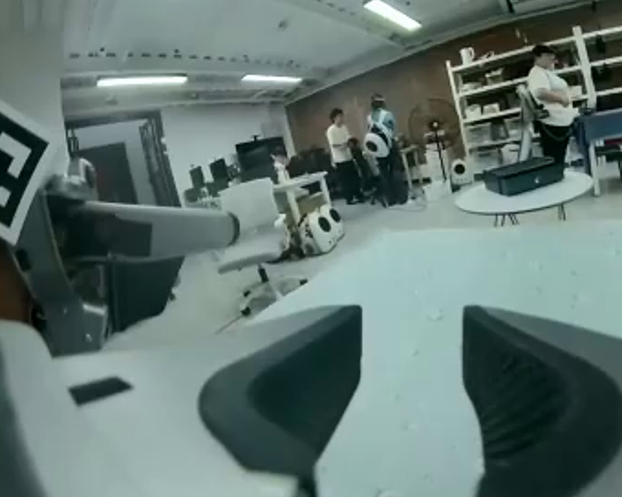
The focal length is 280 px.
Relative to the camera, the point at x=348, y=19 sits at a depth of 295.6cm.
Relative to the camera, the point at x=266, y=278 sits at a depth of 225.6cm.
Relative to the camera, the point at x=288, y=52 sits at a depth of 410.6cm.
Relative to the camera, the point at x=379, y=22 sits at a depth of 326.3cm.
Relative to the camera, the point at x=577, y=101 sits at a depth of 210.7cm.
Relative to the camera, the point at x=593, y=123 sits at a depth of 134.1cm.
